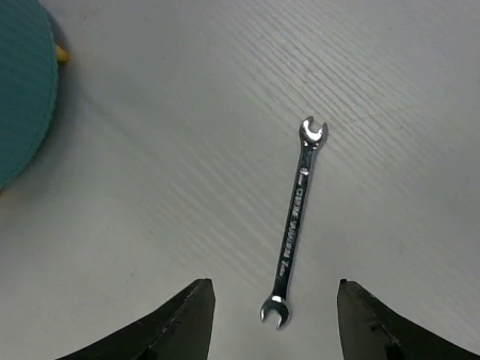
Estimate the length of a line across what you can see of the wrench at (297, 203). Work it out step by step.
Actual span ≈ 9.4 cm
Edge pixels: (275, 312), (312, 132)
Span in the image = sqrt((312 - 275)^2 + (312 - 132)^2) = 184 px
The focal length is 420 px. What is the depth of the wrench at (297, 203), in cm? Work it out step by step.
Distance from the camera = focal length * actual span / span in the image = 420 * 9.4 / 184 = 21.5 cm
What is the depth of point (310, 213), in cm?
21.5
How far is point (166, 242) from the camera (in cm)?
22.7
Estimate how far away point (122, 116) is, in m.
0.230
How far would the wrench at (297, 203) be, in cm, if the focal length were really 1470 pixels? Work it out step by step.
Distance from the camera = focal length * actual span / span in the image = 1470 * 9.4 / 184 = 75.1 cm
